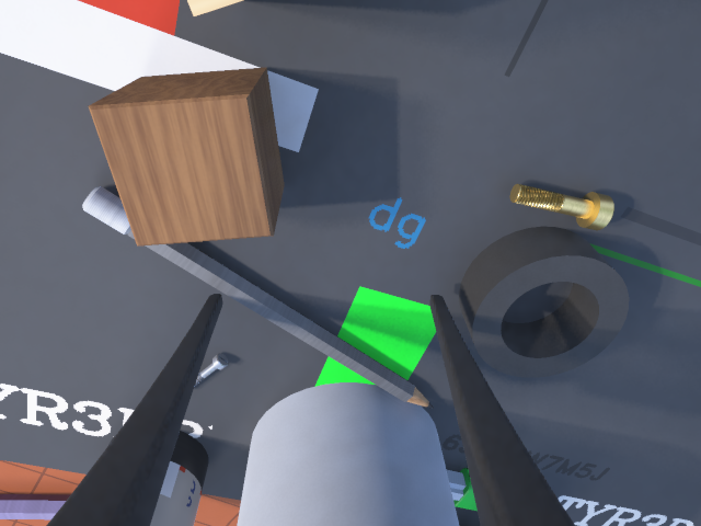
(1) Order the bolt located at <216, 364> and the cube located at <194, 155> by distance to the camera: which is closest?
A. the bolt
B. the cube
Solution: B. the cube
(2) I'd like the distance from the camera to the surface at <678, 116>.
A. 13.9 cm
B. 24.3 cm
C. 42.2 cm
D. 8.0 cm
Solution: A. 13.9 cm
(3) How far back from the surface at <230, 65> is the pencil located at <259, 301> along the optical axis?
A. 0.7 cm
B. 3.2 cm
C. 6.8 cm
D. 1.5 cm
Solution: B. 3.2 cm
